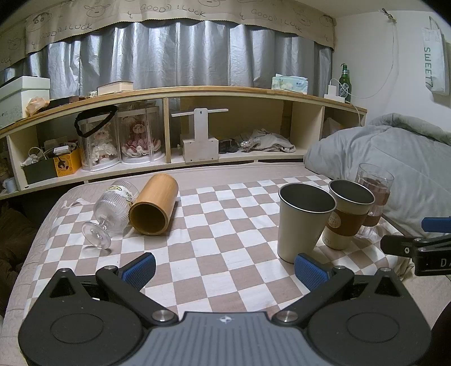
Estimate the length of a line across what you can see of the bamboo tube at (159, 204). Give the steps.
Physical size ≈ 6.6 cm
Edge pixels: (136, 198), (173, 209)
Size in the image = √((173 - 136)² + (209 - 198)²) = 39 px
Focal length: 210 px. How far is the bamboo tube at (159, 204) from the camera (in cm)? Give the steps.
Depth = focal length × physical size / size in the image = 210 × 6.6 / 39 = 35.5 cm
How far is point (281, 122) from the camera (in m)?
1.083
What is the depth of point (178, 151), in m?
0.883
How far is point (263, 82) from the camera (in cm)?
100.1
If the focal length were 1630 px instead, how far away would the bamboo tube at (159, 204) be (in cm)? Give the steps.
Depth = focal length × physical size / size in the image = 1630 × 6.6 / 39 = 275.8 cm
